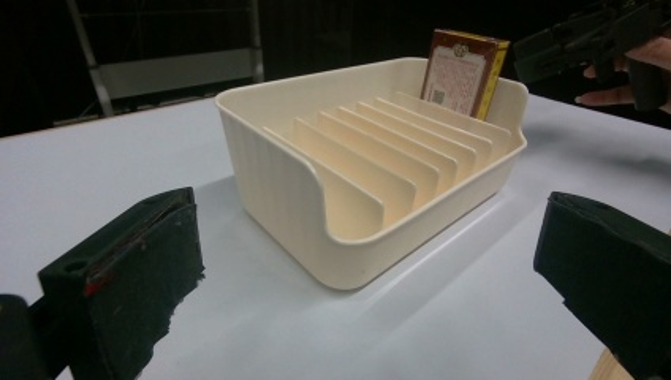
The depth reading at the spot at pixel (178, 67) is 167 centimeters.
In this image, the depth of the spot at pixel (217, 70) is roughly 178 centimeters.
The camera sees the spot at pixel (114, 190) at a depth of 30 centimeters.
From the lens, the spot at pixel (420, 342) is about 19 centimeters away.
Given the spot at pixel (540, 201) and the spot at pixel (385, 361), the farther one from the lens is the spot at pixel (540, 201).
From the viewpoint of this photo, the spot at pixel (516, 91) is 29 centimeters away.
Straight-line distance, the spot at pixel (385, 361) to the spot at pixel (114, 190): 26 centimeters.
